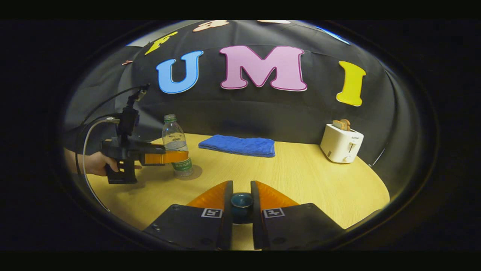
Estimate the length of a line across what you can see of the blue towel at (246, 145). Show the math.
Real size ≈ 35.0 cm
Edges: (200, 142), (274, 148)
Size in the image = sqrt((274 - 200)^2 + (148 - 142)^2) = 74 px
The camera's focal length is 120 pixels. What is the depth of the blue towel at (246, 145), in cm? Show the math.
Depth = focal length * real size / size in the image = 120 * 35.0 / 74 = 56.8 cm
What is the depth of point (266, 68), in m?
0.441
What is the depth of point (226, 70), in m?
0.482
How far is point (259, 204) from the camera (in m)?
0.085
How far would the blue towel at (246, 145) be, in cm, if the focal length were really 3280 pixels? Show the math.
Depth = focal length * real size / size in the image = 3280 * 35.0 / 74 = 1551.4 cm
